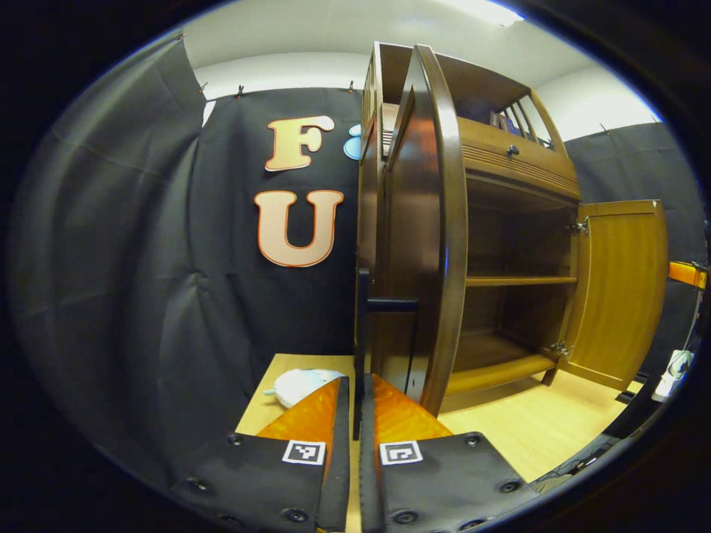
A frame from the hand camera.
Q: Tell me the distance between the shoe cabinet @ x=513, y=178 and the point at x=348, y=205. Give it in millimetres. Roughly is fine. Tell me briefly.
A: It's about 539 mm.
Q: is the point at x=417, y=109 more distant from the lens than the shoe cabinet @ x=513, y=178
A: no
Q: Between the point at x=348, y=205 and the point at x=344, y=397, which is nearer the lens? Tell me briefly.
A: Looks like the point at x=344, y=397.
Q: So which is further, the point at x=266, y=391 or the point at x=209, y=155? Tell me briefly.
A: The point at x=209, y=155.
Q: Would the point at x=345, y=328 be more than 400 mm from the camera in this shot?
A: yes
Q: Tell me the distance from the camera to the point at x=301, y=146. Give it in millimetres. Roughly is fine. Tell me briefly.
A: It's about 770 mm away.
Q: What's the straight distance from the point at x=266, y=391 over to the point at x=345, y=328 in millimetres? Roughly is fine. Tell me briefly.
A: approx 396 mm
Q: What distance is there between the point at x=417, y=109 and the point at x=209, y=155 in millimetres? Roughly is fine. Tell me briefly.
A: Roughly 858 mm.
